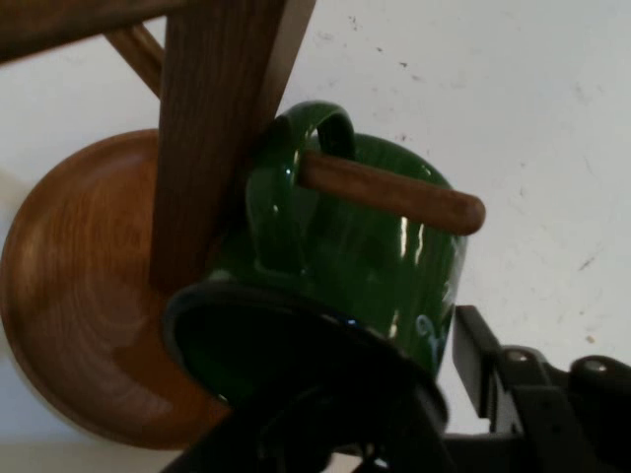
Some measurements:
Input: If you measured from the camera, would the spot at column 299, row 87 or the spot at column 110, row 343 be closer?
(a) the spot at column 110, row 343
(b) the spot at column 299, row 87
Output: (a)
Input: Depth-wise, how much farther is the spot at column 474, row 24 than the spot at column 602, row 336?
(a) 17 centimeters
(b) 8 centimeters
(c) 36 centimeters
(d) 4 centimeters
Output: (b)
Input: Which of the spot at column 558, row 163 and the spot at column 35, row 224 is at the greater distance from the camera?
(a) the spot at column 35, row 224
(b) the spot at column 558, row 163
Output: (b)
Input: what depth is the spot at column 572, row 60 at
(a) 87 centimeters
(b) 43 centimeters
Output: (b)
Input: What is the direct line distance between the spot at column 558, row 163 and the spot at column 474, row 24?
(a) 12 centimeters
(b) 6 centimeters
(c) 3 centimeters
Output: (a)
